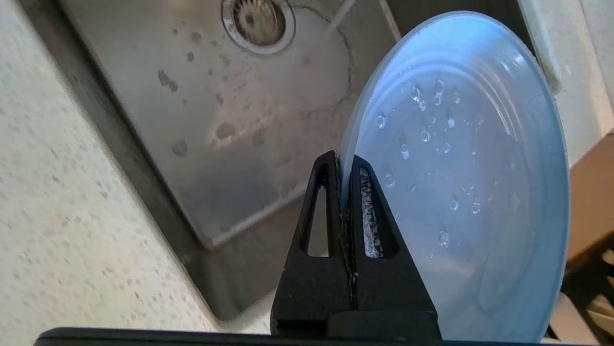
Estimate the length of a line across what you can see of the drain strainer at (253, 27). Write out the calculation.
Real size: about 11.2 cm
Endpoints: (224, 27), (295, 27)
Apparent size = 295 - 224 = 71 px
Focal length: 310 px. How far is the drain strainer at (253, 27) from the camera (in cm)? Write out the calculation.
Depth = focal length * real size / apparent size = 310 * 11.2 / 71 = 48.9 cm
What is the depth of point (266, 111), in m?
0.485
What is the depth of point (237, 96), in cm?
46.8
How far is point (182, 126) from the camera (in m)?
0.440
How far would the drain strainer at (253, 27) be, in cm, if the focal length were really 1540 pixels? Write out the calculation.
Depth = focal length * real size / apparent size = 1540 * 11.2 / 71 = 242.9 cm
